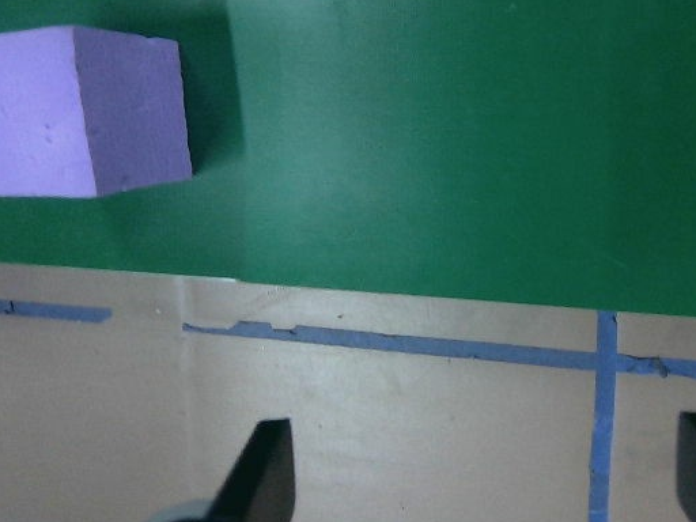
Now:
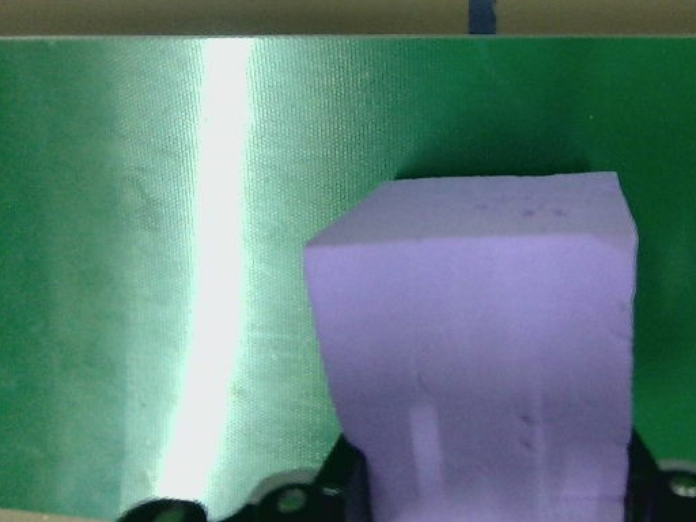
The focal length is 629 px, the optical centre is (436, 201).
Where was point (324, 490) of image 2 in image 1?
on the gripper
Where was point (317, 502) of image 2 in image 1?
on the gripper
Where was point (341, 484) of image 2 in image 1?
on the gripper
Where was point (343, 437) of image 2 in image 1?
on the gripper
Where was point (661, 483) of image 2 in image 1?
on the gripper
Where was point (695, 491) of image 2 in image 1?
on the gripper
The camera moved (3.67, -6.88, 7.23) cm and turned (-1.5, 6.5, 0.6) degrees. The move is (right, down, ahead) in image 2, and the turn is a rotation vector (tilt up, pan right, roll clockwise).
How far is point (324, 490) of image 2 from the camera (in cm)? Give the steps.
Same point in image 1: it moves with the camera, so can't triangulate
Depth by eye ≈ 11.3 cm
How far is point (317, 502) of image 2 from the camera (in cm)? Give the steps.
Same point in image 1: it moves with the camera, so can't triangulate
Depth by eye ≈ 10.9 cm
